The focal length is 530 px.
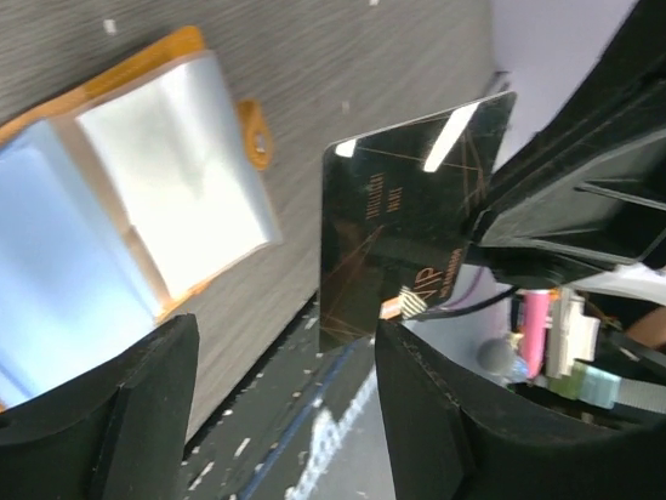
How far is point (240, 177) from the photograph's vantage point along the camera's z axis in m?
0.220

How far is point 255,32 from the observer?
0.270 m

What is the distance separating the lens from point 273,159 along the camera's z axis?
0.296 m

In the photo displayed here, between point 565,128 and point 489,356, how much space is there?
61.6 cm

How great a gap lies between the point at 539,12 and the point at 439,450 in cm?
67.0

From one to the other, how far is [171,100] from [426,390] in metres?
0.153

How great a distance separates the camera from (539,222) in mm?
171

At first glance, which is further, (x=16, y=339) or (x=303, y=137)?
(x=303, y=137)

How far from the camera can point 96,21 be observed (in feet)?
0.626

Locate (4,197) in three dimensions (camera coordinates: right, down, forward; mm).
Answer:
(-106, -17, 160)

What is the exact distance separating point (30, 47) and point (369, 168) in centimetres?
13.0

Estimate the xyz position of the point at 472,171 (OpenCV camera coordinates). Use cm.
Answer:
(3.8, -2.1, 14.6)

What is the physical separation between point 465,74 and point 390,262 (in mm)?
467

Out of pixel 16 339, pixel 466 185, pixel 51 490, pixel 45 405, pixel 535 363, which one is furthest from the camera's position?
pixel 535 363

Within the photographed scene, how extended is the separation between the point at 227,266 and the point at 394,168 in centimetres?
13.3

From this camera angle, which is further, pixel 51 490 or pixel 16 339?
pixel 16 339

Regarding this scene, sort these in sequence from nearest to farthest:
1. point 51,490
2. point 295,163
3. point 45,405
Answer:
point 51,490, point 45,405, point 295,163

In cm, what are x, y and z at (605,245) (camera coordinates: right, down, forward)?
(9.7, -0.1, 19.4)

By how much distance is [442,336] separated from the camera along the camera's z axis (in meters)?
0.600

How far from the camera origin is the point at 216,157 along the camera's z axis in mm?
213

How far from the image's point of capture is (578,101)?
6.75 inches

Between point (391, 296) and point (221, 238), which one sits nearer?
point (391, 296)

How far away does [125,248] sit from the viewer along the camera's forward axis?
0.204 metres
